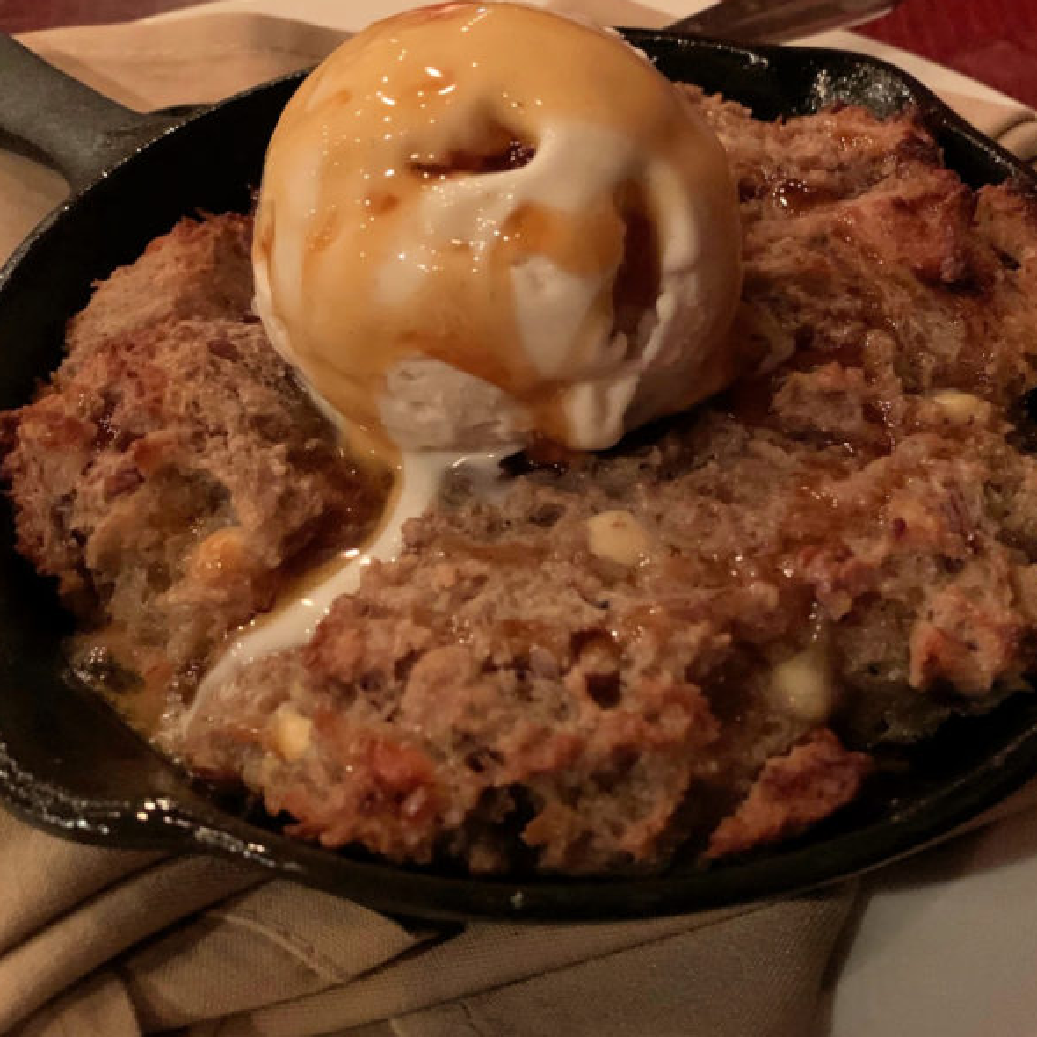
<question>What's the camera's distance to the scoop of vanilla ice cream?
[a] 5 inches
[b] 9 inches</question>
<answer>[b]</answer>
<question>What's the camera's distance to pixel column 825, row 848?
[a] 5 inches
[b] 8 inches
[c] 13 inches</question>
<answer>[b]</answer>
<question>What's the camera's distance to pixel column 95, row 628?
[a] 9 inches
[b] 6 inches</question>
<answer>[a]</answer>
